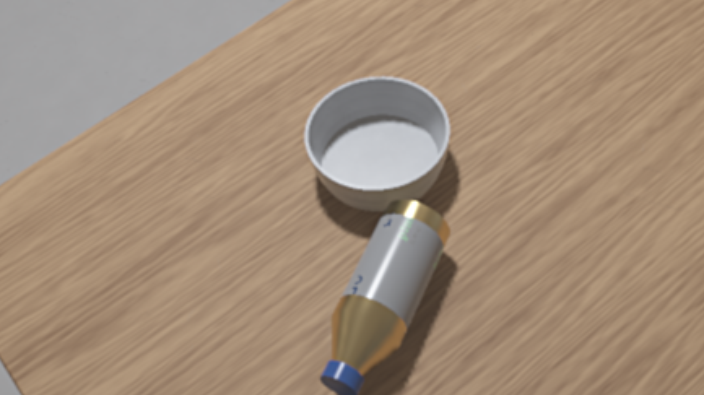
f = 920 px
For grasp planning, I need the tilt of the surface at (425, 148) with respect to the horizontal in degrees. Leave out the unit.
1
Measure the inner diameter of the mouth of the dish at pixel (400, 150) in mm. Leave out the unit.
119
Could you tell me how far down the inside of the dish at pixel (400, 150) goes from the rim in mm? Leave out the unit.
41
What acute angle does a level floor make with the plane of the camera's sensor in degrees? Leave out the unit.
35
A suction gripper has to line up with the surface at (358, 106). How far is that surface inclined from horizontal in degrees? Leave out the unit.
76
